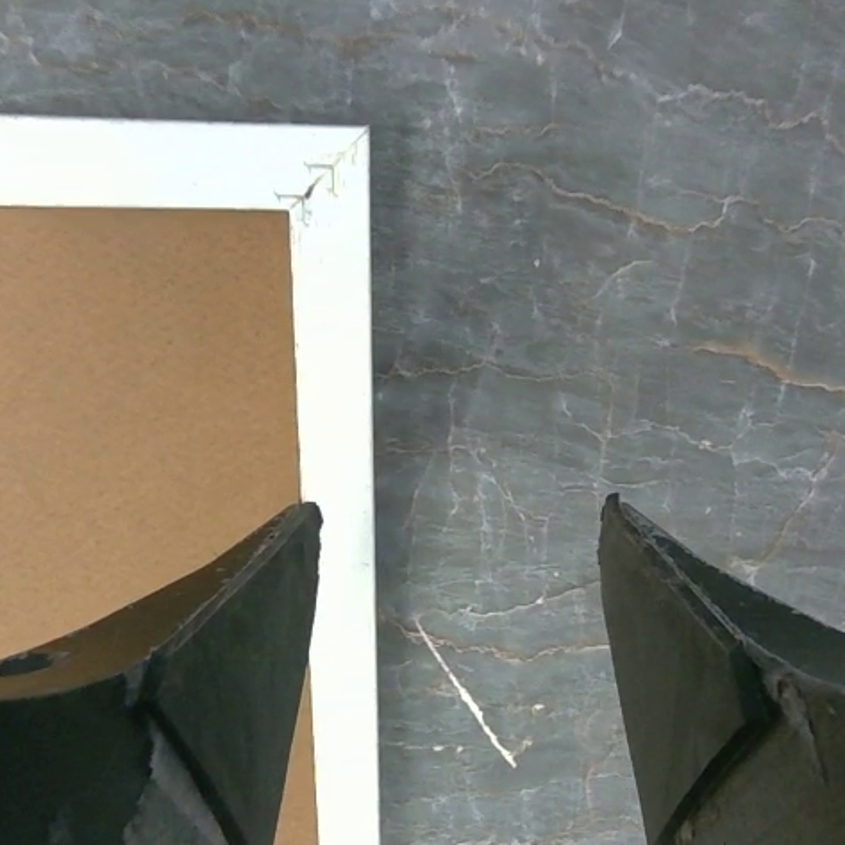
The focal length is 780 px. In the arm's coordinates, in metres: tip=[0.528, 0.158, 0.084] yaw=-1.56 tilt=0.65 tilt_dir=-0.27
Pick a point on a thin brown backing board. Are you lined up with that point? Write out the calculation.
Thin brown backing board: at (4, 374)
Where the gripper would land if lowered straight down: (410, 427)
Error right in the image ≈ -0.095 m
Error up in the image ≈ 0.023 m
Image right, in the arm's axes = (cos(yaw), sin(yaw)) = (cos(-1.56), sin(-1.56)) = (0.011, -1.000)
Image up, in the arm's axes = (-sin(yaw), cos(yaw)) = (1.000, 0.011)
Move = error right × image right + error up × image up = -0.095 × (0.011, -1.000) + 0.023 × (1.000, 0.011) = (0.022, 0.095) m
Goal = tip + move = (0.528, 0.158) + (0.022, 0.095) = (0.550, 0.253) m
Length of the move = √(0.022² + 0.095²) = 0.098 m
Lined up (within 0.02 m)? 0.098 ≥ 0.02, so no
